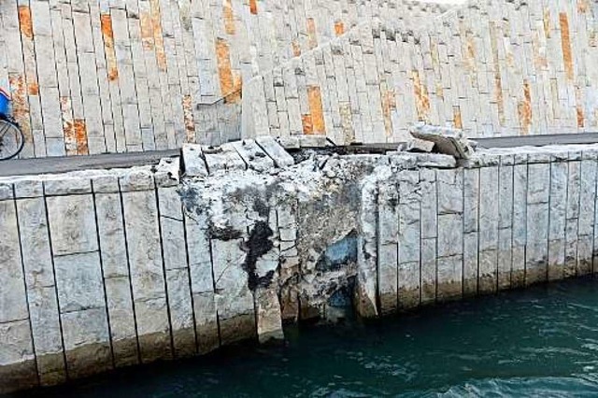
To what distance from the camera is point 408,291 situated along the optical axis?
5453mm

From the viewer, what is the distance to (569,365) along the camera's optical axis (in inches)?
182

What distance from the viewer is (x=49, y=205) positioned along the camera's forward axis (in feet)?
13.5

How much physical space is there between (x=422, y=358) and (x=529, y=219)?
2295mm

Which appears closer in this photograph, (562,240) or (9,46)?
(562,240)

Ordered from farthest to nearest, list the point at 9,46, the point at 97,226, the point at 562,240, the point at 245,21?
1. the point at 245,21
2. the point at 9,46
3. the point at 562,240
4. the point at 97,226

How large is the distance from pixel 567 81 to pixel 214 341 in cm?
922

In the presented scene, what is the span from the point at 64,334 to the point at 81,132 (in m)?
4.46

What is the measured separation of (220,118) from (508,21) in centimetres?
602

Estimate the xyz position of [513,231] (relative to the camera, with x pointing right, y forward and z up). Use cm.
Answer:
(243, 592, -37)

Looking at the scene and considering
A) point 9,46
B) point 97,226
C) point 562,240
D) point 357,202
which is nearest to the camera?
point 97,226

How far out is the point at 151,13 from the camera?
8.63 m

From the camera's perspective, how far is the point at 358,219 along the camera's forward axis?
520cm

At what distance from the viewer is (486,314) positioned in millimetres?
5508

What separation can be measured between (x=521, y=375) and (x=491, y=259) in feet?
5.30

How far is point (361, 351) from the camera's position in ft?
15.9

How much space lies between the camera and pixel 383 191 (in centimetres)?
523

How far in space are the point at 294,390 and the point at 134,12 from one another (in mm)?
6802

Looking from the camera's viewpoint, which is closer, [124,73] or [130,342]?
[130,342]

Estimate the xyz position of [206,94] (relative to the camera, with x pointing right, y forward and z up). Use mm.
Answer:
(-1563, 8781, 1752)

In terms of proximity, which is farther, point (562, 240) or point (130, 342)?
point (562, 240)

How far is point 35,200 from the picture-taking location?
161 inches

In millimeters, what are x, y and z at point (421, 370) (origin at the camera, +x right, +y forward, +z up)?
(1080, 4590, -1507)
